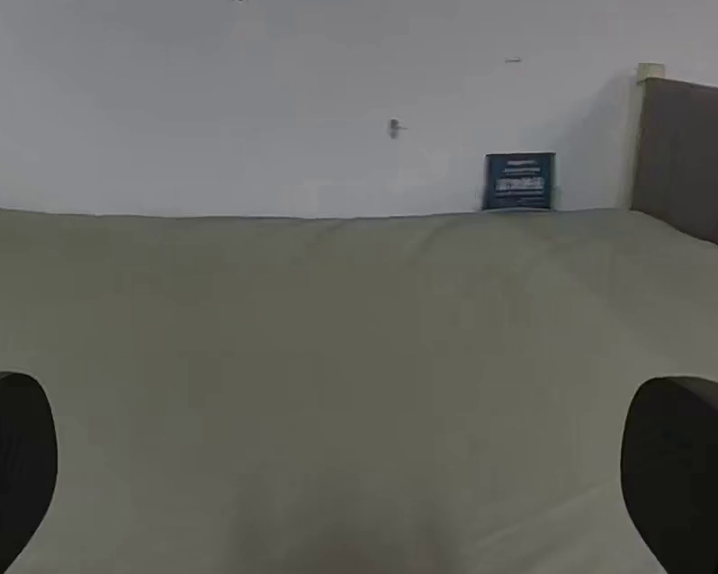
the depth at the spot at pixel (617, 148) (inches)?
45.3in from the camera.
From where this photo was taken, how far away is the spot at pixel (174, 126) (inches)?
It's about 39.4in away.
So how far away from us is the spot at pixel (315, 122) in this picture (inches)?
The spot at pixel (315, 122) sits about 40.8in away.
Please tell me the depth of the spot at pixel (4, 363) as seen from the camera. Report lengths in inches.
The spot at pixel (4, 363) sits about 20.7in away.
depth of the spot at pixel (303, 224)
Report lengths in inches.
Looks like 40.6in.
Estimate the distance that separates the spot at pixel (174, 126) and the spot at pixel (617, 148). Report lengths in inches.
Straight line: 41.8in.
